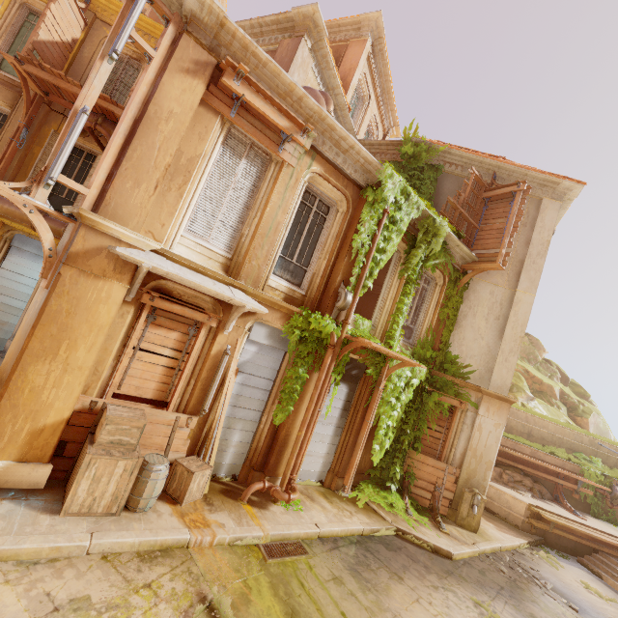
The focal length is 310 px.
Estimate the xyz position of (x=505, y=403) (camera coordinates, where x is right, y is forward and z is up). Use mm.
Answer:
(6856, 10781, -3285)

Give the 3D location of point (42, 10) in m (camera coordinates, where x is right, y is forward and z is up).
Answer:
(-9.60, 11.11, 10.74)

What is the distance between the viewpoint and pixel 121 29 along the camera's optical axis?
510 cm

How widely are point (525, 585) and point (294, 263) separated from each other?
1058cm

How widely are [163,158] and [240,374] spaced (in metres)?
4.86

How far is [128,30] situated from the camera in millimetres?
5059

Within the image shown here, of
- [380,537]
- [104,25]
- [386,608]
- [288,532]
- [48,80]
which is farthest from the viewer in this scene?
[104,25]

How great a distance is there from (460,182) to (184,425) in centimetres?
1291

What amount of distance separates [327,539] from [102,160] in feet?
29.3

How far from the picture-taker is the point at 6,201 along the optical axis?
9.57m

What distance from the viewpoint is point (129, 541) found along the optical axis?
474 cm

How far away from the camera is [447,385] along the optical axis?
1098 cm

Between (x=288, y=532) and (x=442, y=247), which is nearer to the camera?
(x=288, y=532)

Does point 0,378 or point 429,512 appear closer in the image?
point 0,378

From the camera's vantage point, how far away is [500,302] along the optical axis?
38.0 feet

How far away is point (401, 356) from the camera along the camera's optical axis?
8.59m

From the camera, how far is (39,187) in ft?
15.6

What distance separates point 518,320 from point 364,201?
7.50 metres

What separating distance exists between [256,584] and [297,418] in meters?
3.46

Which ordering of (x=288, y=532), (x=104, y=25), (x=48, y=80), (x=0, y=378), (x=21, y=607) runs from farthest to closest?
(x=104, y=25) → (x=48, y=80) → (x=288, y=532) → (x=0, y=378) → (x=21, y=607)

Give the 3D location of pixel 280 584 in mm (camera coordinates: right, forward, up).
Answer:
(-481, 5223, -4660)

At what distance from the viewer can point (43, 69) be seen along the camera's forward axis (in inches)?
399

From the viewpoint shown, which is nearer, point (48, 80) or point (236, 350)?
point (236, 350)
